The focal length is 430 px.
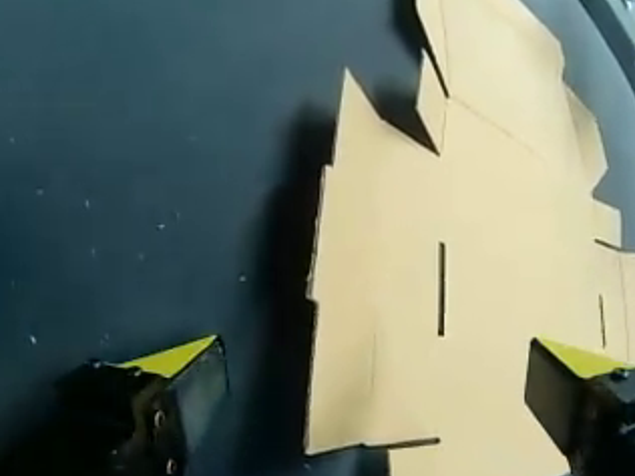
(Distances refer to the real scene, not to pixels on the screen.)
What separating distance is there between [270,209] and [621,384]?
0.411 ft

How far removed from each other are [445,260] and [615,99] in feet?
1.710

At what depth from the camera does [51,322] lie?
0.350 ft

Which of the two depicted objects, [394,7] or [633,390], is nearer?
[633,390]

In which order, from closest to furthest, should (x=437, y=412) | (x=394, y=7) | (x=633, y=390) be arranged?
(x=633, y=390), (x=437, y=412), (x=394, y=7)

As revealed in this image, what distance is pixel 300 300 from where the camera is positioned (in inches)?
5.99

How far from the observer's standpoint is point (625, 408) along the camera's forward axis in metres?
0.057

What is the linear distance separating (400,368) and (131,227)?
11.5 cm

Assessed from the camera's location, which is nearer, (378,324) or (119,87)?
(119,87)

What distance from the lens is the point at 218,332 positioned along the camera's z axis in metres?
0.134

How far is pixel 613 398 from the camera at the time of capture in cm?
6.1

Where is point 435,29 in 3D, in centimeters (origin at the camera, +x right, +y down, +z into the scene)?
(7.2, -13.2, 23.6)

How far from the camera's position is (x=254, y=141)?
15.8 cm

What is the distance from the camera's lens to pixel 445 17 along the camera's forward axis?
25.5 centimetres

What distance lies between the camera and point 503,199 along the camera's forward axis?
0.235 meters

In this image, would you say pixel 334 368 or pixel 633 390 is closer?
pixel 633 390

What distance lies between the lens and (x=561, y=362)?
0.276ft

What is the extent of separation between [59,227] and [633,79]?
1.357m

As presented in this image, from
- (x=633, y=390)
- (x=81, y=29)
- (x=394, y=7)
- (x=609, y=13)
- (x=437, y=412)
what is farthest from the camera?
(x=609, y=13)

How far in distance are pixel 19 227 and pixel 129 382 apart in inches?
2.63

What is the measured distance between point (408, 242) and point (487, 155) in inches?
3.77

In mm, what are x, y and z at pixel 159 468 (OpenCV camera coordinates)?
(-33, 47, 73)

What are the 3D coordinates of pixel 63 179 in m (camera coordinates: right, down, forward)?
(-0.082, -0.016, 0.117)
